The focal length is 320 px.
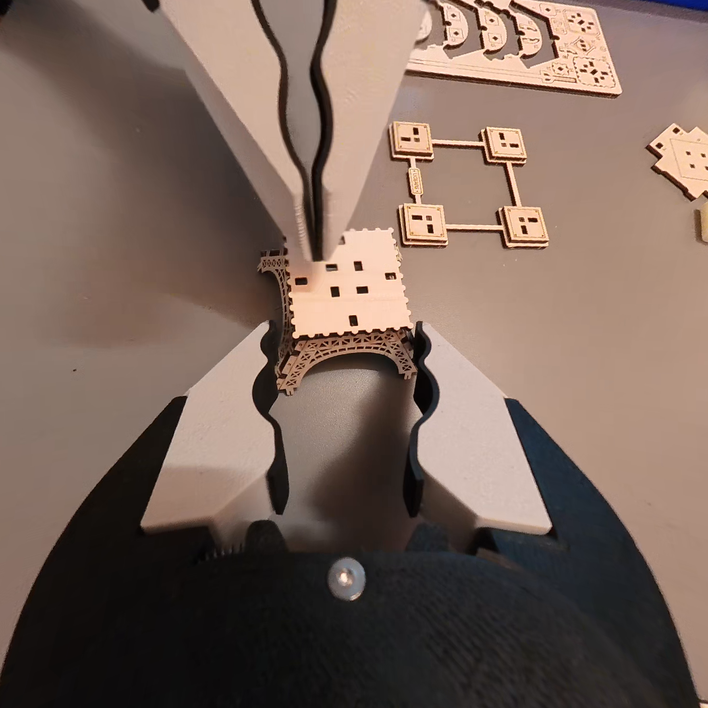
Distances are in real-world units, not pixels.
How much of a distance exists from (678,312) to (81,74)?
1.190 feet

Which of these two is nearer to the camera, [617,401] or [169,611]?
[169,611]

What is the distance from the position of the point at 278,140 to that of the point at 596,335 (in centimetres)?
18.0

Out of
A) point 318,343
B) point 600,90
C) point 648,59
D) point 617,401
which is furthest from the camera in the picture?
point 648,59

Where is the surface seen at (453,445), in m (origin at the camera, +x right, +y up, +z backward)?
(0.023, -0.021, -0.077)

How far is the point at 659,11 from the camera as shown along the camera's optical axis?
270mm

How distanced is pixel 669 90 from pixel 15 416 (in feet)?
1.449

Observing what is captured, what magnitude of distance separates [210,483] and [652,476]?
19.5cm

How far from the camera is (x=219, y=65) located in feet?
0.237

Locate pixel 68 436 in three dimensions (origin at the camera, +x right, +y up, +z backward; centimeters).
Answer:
(-11.6, -3.3, -12.9)

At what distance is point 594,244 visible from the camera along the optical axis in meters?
0.193

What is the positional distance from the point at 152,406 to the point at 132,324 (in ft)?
0.131

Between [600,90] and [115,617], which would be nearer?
[115,617]

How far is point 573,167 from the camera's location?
0.683ft

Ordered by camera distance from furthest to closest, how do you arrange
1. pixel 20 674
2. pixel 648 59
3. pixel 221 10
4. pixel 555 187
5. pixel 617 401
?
pixel 648 59
pixel 555 187
pixel 617 401
pixel 221 10
pixel 20 674

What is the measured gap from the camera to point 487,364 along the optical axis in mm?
163

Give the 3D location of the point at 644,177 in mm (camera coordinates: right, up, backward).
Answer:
(186, 113, -213)

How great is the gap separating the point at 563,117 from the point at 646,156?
0.197 feet

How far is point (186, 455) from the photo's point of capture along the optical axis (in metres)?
0.072

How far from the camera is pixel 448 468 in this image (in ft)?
0.234

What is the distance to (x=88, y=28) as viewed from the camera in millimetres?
190

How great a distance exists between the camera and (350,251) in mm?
133
